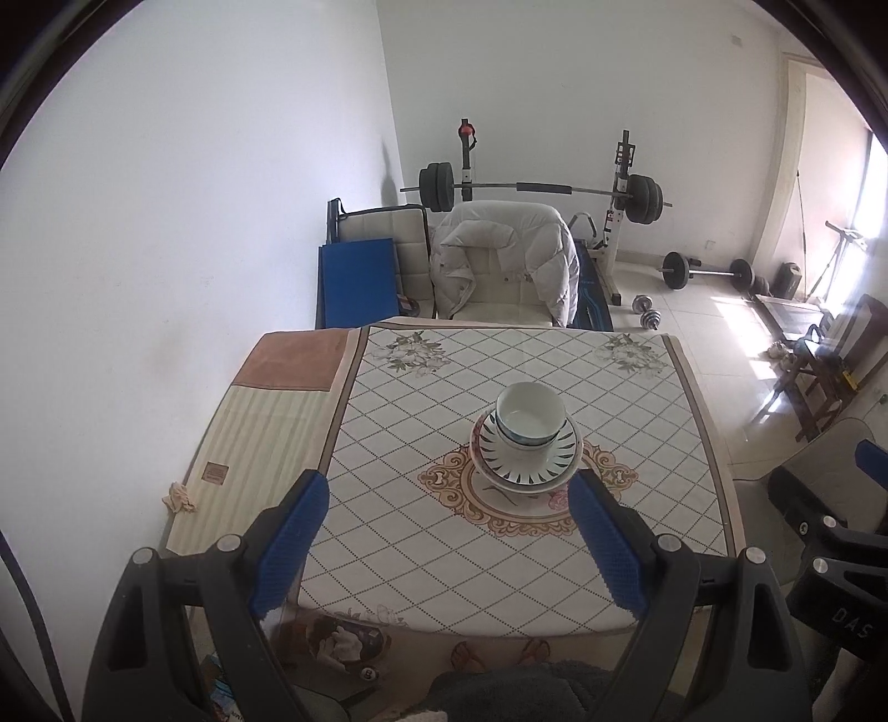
The width of the white bowl at (531, 415) is 118 millimetres.
Of the barbell at (642, 204) and the white bowl at (531, 415), nearest the camera position is the white bowl.
The real-world distance between the white jacket at (531, 239) and the white bowl at (531, 415) is approximately 853 millimetres.
